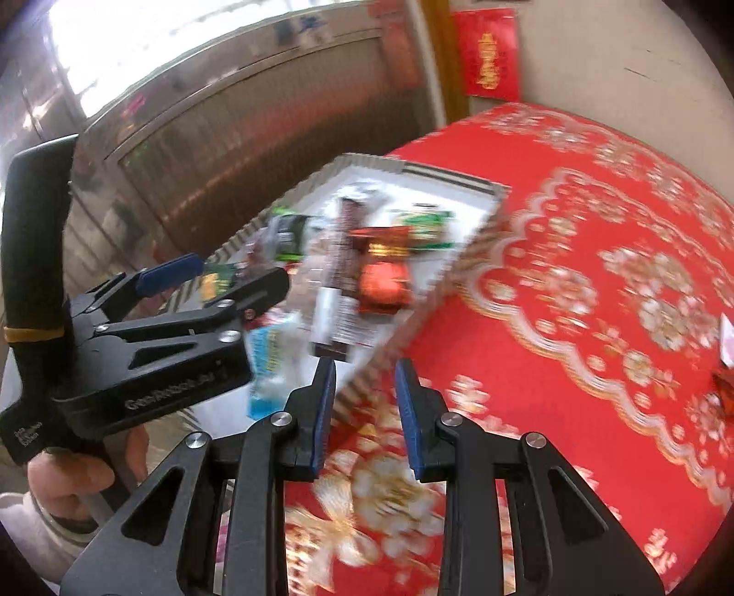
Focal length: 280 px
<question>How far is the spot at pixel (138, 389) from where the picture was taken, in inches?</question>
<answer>2.5</answer>
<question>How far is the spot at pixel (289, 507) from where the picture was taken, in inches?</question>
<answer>5.7</answer>
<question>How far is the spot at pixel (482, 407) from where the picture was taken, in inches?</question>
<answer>6.1</answer>
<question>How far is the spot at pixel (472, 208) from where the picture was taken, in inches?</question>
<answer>10.2</answer>
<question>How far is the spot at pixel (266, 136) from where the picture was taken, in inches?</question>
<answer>17.9</answer>
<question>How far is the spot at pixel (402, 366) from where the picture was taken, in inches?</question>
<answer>4.3</answer>
